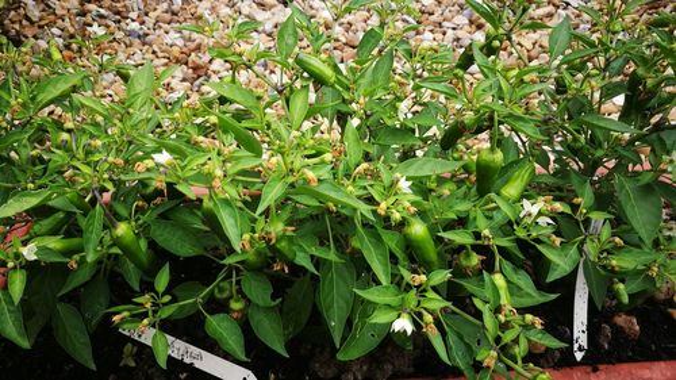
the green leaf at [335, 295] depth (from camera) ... 0.793 m
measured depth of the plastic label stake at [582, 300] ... 0.893 m
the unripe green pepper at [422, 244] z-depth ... 0.761 m
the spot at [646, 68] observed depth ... 0.861 m
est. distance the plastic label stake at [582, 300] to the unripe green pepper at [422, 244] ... 0.210 m
